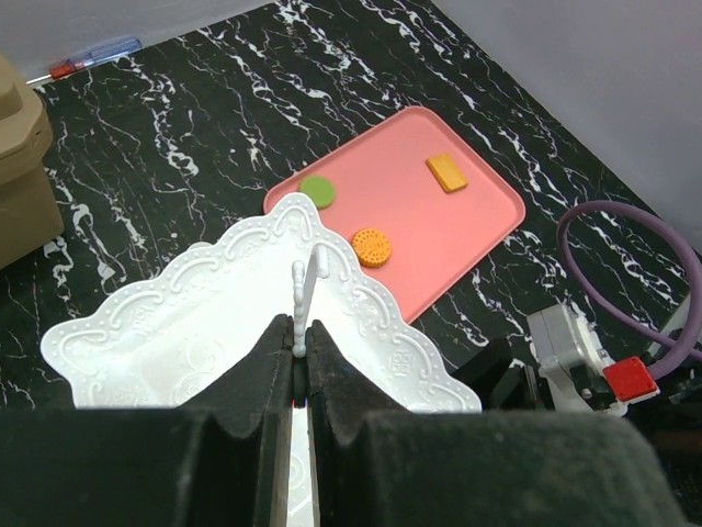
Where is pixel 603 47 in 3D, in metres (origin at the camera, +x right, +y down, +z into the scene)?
(0.357, -0.306, 0.707)

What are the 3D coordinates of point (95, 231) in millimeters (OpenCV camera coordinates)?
(-270, -34, 478)

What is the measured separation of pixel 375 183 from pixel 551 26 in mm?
395

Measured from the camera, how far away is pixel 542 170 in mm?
717

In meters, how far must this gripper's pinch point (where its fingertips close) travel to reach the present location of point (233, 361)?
0.080

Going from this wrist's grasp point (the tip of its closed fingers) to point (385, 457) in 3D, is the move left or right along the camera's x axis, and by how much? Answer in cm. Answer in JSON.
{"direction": "right", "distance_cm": 1.9}

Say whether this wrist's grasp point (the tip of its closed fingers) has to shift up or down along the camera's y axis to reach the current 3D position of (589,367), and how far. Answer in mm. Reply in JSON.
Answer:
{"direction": "down", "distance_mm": 36}

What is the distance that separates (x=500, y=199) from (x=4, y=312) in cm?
59.9

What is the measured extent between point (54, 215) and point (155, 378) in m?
0.311

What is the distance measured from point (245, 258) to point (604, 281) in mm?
578

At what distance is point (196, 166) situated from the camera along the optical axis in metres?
0.549

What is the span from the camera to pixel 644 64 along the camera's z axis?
683 mm

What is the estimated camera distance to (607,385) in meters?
0.264

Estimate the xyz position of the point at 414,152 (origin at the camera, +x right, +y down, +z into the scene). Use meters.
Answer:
(0.084, -0.150, 0.653)

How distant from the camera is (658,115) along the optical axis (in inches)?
27.68

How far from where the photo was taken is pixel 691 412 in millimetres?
312

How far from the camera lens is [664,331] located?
0.651 metres

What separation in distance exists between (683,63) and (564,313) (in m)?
0.559

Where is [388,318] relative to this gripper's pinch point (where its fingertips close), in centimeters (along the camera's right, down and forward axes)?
(3.5, 0.9, 9.3)

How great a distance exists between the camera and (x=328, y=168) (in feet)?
1.964

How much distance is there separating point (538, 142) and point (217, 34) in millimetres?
494

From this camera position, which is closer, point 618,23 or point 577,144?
point 618,23

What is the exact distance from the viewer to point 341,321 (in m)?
0.238

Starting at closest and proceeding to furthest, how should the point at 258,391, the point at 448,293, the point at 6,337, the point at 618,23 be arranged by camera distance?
the point at 258,391 → the point at 6,337 → the point at 448,293 → the point at 618,23

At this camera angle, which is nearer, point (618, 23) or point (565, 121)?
point (618, 23)

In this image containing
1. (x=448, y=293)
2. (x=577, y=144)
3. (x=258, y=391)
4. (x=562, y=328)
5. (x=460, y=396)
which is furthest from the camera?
(x=577, y=144)
